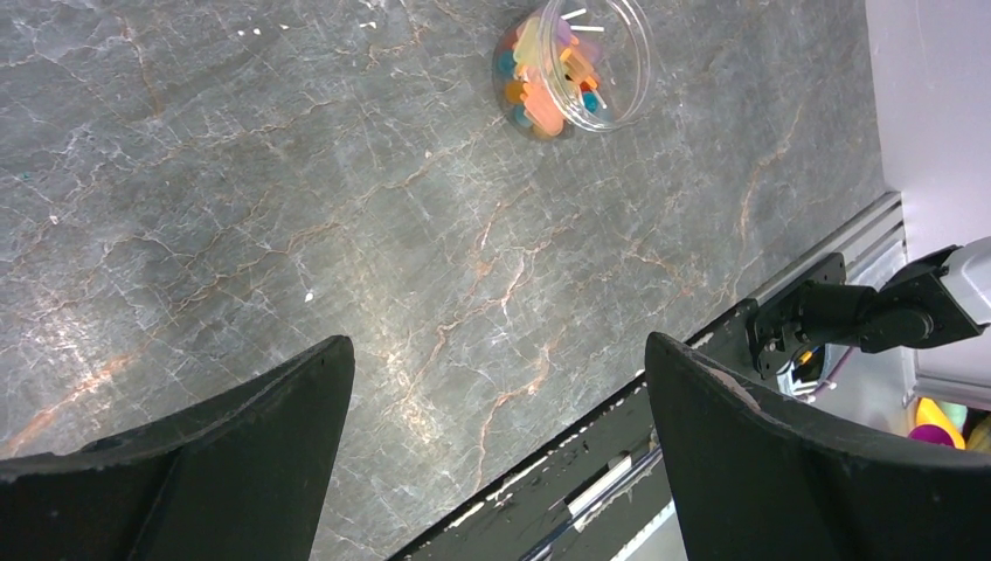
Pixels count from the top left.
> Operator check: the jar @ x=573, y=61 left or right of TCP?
right
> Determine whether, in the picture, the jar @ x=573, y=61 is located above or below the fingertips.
above
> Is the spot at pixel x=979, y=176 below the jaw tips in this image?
no
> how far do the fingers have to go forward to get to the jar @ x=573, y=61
9in
